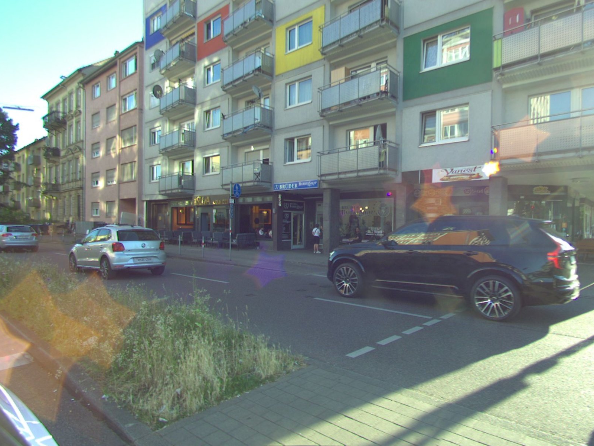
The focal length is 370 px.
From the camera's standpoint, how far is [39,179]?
5003cm

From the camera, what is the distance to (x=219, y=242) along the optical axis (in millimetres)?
21076

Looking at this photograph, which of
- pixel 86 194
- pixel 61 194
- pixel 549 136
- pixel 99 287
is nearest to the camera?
pixel 99 287

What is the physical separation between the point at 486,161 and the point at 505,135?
0.97m

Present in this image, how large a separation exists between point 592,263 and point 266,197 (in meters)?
16.4

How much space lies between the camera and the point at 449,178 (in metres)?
13.3

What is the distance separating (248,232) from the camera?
2264 centimetres

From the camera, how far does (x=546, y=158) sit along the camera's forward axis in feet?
35.3

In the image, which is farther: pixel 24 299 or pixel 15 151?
pixel 15 151

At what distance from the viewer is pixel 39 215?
50.3 metres

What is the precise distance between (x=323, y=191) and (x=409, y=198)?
5.59 metres

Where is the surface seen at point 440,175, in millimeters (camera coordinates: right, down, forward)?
(5323, -1716, 13623)

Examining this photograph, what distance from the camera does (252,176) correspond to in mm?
19315

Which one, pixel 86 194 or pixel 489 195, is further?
pixel 86 194

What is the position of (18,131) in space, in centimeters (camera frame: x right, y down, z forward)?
(-3565, -1139, 4843)

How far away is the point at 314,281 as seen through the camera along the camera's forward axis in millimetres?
10616

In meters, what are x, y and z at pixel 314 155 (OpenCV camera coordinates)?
(0.84, -3.13, 17.74)

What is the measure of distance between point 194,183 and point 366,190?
12.4 m

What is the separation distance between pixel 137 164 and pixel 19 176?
40979 mm

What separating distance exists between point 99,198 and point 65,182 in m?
11.7

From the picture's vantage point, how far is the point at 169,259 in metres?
10.6

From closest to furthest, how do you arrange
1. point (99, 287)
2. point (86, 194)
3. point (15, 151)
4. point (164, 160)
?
point (99, 287) → point (164, 160) → point (86, 194) → point (15, 151)

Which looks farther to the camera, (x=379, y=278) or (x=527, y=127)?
(x=527, y=127)
